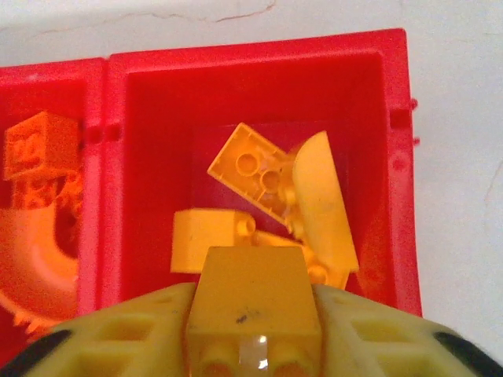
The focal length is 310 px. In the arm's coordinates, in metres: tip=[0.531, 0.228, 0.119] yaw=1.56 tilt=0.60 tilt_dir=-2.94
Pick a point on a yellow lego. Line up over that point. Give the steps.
Yellow lego: at (251, 291)
Going straight down, the gripper lands at: (254, 298)
Offset right in the picture ≈ 0.002 m
Offset up in the picture ≈ 0.005 m
Picture right, in the arm's axes = (cos(yaw), sin(yaw)) = (cos(1.56), sin(1.56)) = (0.011, 1.000)
Picture up, in the arm's axes = (-sin(yaw), cos(yaw)) = (-1.000, 0.011)
Move = offset right × picture right + offset up × picture up = 0.002 × (0.011, 1.000) + 0.005 × (-1.000, 0.011) = (-0.005, 0.002) m
Goal = tip + move = (0.531, 0.228) + (-0.005, 0.002) = (0.526, 0.230) m
Distance to move = √((-0.005)² + 0.002²) = 0.005 m
Lined up before moving (within 0.02 m)? 0.005 < 0.02, so yes
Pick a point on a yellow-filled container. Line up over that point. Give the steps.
Yellow-filled container: at (385, 157)
Going straight down, the gripper lands at: (254, 298)
Offset right in the picture ≈ 0.046 m
Offset up in the picture ≈ 0.046 m
Picture right, in the arm's axes = (cos(yaw), sin(yaw)) = (cos(1.56), sin(1.56)) = (0.011, 1.000)
Picture up, in the arm's axes = (-sin(yaw), cos(yaw)) = (-1.000, 0.011)
Move = offset right × picture right + offset up × picture up = 0.046 × (0.011, 1.000) + 0.046 × (-1.000, 0.011) = (-0.045, 0.047) m
Goal = tip + move = (0.531, 0.228) + (-0.045, 0.047) = (0.486, 0.275) m
Distance to move = √((-0.045)² + 0.047²) = 0.065 m
Lined up before moving (within 0.02 m)? 0.065 ≥ 0.02, so no
